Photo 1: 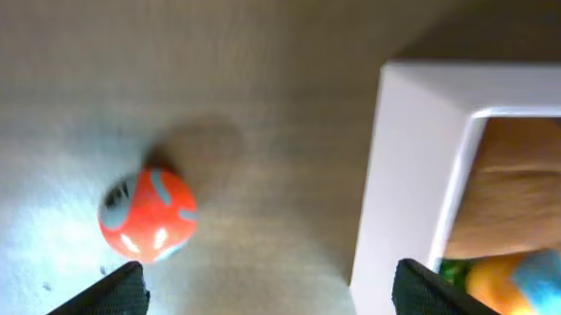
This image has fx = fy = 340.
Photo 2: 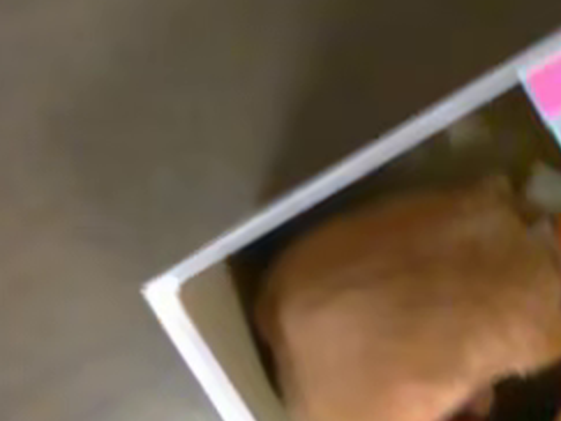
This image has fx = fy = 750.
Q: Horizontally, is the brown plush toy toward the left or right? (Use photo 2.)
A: Right.
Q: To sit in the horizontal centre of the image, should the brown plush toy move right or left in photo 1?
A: Left.
